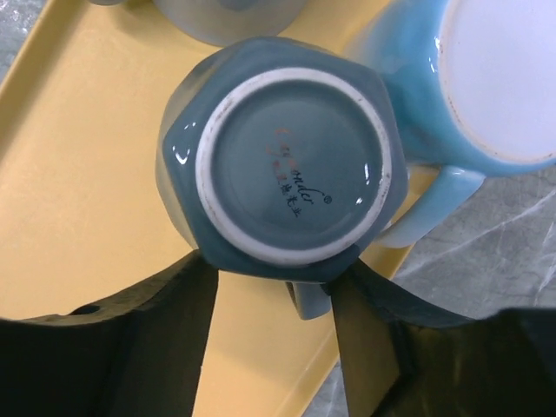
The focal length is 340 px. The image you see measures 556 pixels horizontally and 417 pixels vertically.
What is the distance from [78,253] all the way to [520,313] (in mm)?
200

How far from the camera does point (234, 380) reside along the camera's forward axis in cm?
20.9

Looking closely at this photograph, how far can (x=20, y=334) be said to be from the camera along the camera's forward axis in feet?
0.14

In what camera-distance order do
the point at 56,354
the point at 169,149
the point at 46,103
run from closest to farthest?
the point at 56,354 < the point at 169,149 < the point at 46,103

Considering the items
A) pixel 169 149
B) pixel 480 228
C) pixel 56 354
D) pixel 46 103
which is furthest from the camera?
pixel 480 228

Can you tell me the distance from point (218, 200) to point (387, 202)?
44mm

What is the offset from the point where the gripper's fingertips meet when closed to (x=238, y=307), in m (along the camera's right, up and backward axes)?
(-0.022, -0.041, -0.052)

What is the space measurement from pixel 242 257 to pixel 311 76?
0.155 ft

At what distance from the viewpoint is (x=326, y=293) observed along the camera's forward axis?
0.430 ft

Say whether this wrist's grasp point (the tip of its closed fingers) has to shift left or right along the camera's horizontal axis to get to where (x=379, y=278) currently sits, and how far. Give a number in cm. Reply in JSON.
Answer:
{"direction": "right", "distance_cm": 3.3}

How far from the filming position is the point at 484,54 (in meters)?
0.11

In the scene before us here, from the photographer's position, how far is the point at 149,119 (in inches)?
6.95

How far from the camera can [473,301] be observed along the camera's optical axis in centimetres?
23.2

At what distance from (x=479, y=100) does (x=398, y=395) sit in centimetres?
9.3

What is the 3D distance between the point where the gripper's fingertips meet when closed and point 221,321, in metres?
0.08

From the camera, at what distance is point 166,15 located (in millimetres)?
165

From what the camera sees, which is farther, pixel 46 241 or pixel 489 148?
pixel 46 241

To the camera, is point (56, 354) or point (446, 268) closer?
point (56, 354)

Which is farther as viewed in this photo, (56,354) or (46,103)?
(46,103)

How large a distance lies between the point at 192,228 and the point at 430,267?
18.4cm

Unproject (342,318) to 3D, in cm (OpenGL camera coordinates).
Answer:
(1.9, -3.7, -11.2)

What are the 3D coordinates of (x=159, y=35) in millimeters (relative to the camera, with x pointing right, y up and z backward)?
(-63, 86, -170)

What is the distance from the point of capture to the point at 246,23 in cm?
15.5

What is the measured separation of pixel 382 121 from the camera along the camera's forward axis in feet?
0.28

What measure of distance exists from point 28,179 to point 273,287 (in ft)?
0.47

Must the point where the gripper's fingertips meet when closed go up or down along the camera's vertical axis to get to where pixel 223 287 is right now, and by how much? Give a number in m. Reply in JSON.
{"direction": "down", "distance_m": 0.028}

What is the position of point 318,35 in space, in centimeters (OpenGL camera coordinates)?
(1.8, 9.3, -18.3)
